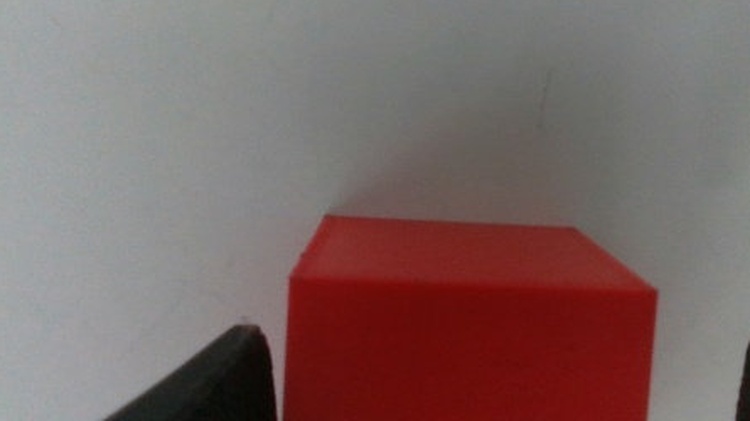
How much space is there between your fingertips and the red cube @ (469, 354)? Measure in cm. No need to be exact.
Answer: 2 cm.
